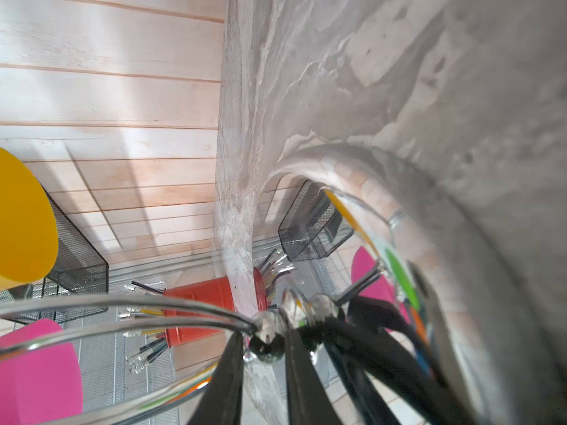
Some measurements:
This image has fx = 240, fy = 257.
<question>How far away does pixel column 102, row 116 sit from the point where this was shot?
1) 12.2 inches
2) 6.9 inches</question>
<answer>1)</answer>
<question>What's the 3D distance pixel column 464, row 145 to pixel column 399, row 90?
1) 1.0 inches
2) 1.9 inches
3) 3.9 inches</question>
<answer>1)</answer>
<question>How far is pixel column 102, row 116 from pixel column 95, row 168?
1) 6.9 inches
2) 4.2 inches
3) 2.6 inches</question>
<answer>2)</answer>
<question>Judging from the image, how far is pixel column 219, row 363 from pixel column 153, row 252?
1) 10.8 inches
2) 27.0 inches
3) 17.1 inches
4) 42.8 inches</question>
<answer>2)</answer>
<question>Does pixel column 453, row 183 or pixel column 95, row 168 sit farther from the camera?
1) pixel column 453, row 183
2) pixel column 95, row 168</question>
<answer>2)</answer>
